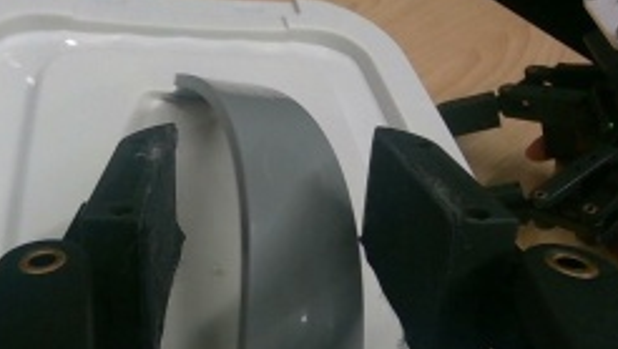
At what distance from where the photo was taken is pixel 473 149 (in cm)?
40.2

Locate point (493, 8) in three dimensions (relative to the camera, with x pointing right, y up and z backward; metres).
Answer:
(0.171, 0.156, -0.538)

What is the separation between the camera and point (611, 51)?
0.28m

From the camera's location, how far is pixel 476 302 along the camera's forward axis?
83mm

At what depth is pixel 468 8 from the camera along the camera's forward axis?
52.6 cm

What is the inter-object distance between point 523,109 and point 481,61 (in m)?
0.14

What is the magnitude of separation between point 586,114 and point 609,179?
0.06 meters

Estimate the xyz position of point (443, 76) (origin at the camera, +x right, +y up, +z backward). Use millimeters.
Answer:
(103, 78, -448)

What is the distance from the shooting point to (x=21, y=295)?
0.06 metres

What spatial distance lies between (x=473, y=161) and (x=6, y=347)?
36.9 cm

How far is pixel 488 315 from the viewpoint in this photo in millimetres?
83

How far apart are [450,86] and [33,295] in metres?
0.41

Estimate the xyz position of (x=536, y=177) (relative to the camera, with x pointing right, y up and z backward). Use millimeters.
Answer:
(153, -1, -401)

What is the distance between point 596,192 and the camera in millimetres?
282

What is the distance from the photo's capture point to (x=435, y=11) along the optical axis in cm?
50.7

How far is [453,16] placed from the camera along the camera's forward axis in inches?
20.10
